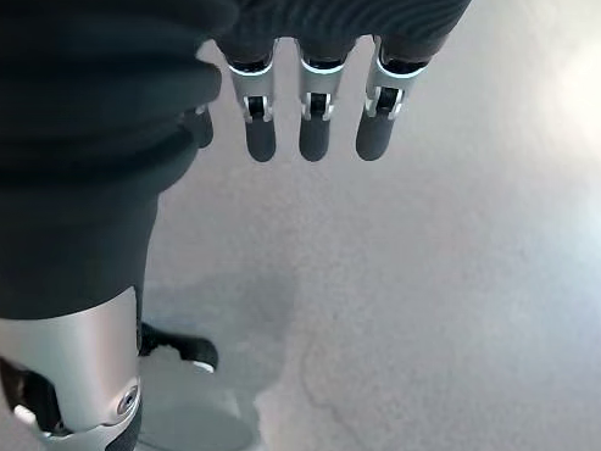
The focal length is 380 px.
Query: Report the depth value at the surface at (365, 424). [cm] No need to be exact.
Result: roughly 56 cm
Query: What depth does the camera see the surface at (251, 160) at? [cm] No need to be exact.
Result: roughly 59 cm
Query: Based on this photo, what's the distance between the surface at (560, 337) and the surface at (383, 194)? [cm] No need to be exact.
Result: roughly 38 cm
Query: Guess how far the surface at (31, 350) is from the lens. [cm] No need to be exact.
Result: roughly 7 cm
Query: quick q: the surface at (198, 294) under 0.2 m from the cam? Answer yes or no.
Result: no
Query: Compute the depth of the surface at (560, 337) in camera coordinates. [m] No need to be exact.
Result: roughly 0.66 m
